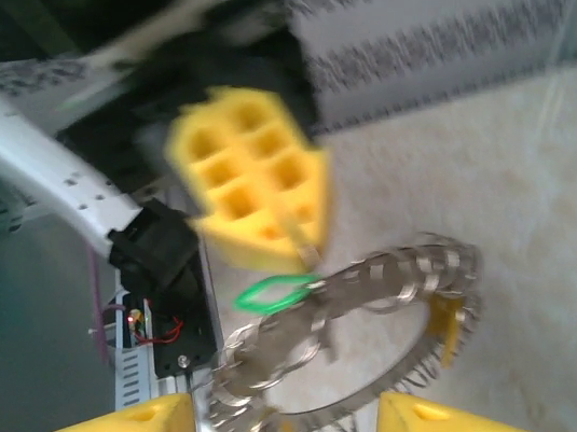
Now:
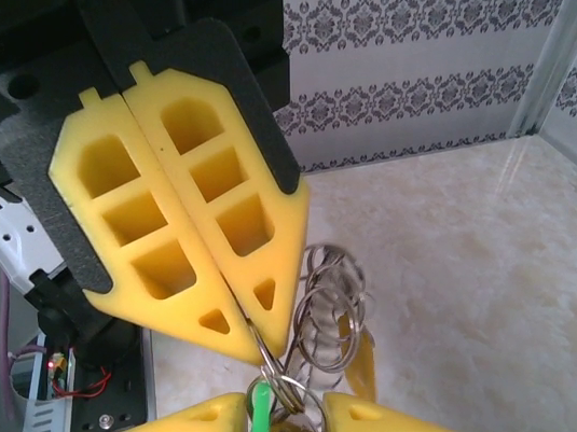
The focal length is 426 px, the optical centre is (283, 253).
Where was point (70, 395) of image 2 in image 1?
[150, 342]
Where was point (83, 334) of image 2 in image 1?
[161, 282]
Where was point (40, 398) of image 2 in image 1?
[126, 346]
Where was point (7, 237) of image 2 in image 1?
[83, 206]
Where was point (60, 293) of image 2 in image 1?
[136, 248]
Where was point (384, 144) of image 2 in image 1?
[417, 91]
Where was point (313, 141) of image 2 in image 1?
[346, 98]
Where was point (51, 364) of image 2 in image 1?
[130, 319]
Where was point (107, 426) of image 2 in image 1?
[185, 364]
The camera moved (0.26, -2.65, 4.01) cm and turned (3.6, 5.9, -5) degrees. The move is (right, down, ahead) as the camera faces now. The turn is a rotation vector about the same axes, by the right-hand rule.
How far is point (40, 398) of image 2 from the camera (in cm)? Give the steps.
In image 1: (126, 346)
Lens distortion: small
Corrected for the turn = (126, 346) rotated by (-3.6, -5.9, 5) degrees = (62, 362)
Disparity in y = 362 − 398 = -36 px
Pixels from centre = 362 − 253 = 109 px
Depth = (focal length × move down − pixels from centre × move ahead) / disparity = (426 × (-2.65) − 109 × 4.01) / (-36) = (-1128.9 − 437.09) / (-36) = -1565.99 / (-36) = 43.5 cm
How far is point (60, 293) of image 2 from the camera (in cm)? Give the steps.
In image 1: (136, 248)
Lens distortion: small
Corrected for the turn = (136, 248) rotated by (-3.6, -5.9, 5) degrees = (85, 260)
Disparity in y = 260 − 293 = -33 px
Pixels from centre = 260 − 253 = 7 px
Depth = (focal length × move down − pixels from centre × move ahead) / disparity = (426 × (-2.65) − 7 × 4.01) / (-33) = (-1128.9 − 28.07) / (-33) = -1156.97 / (-33) = 35.1 cm
